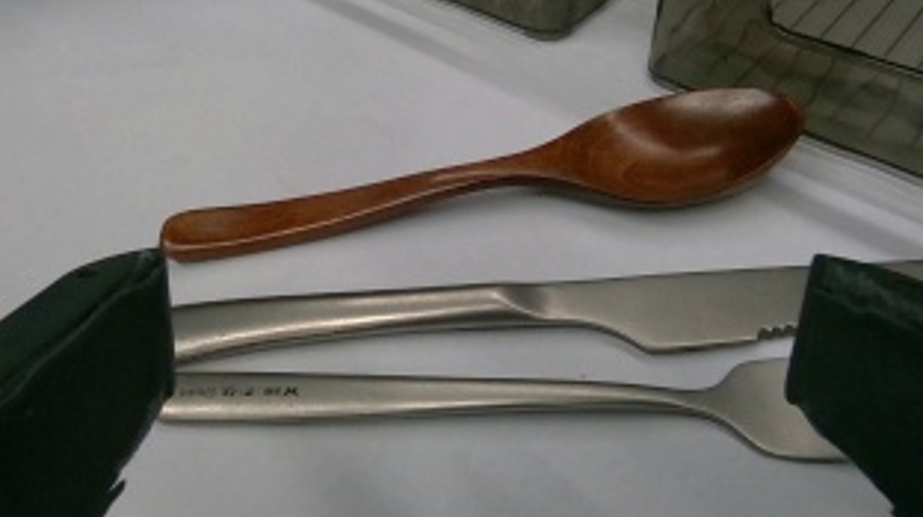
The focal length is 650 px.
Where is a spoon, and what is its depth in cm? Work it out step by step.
Position in the image: (673, 152)
Endpoints: (160, 236), (799, 130)
Size in pixels = sqrt((799 - 160)^2 + (236 - 130)^2) = 648 px
True size ≈ 18.0 cm
Distance from the camera = focal length * true size / size in pixels = 650 * 18.0 / 648 = 18.1 cm
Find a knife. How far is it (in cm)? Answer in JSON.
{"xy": [708, 308], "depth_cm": 15.4}
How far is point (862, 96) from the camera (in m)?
0.17
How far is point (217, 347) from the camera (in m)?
0.16
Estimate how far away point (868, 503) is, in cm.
12.2
